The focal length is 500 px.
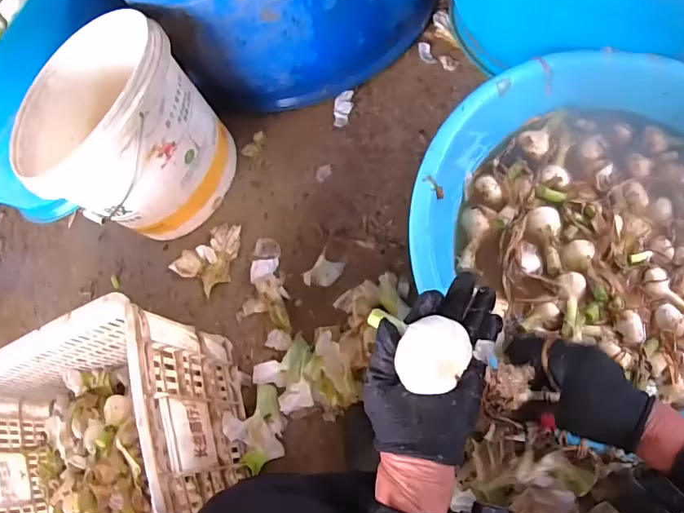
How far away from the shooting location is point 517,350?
0.411m

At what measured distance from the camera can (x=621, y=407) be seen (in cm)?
31.9

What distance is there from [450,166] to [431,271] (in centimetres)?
14.8

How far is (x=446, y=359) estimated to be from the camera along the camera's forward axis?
0.334 metres

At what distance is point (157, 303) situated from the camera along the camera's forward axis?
0.906 meters

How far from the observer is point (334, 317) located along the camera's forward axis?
0.774m

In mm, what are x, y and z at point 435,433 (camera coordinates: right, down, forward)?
(64, 125, 336)

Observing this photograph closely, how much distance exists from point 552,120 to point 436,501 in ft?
1.867

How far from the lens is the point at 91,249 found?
1011 millimetres

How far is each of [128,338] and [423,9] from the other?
0.784 meters

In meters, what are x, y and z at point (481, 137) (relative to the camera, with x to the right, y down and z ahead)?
(0.183, -0.167, 0.664)

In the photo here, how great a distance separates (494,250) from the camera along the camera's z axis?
2.087ft

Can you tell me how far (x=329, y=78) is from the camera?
0.878m

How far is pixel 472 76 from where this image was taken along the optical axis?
87.2cm

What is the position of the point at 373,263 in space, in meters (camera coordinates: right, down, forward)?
(0.049, 0.012, 0.787)
